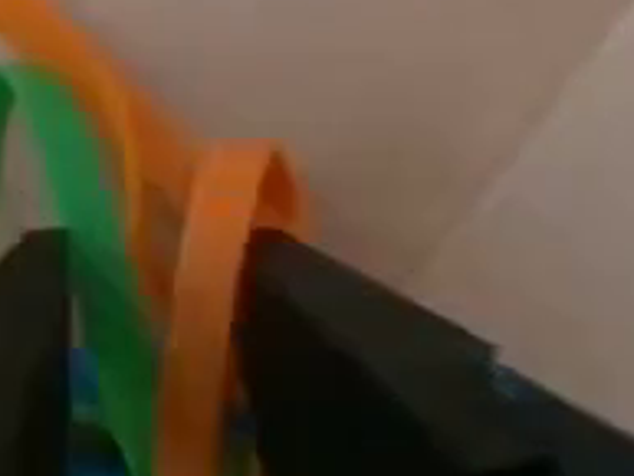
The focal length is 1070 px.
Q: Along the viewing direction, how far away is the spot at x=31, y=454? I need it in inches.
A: ~2.9 inches
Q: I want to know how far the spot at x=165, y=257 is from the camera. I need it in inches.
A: ~4.2 inches
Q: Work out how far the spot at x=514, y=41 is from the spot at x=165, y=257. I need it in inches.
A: ~1.7 inches
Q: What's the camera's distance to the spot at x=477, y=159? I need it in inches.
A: ~4.7 inches
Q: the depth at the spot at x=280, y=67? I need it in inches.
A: ~4.6 inches
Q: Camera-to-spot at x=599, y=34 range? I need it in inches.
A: ~4.6 inches
